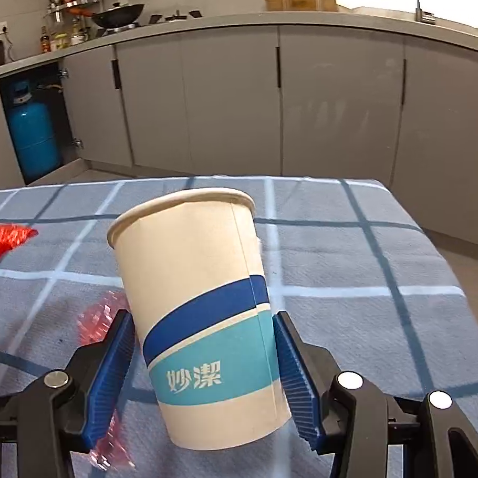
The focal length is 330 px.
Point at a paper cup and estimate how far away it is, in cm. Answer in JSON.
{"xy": [186, 249], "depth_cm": 10.1}
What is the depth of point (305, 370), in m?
0.08
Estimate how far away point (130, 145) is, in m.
1.62
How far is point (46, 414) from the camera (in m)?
0.06
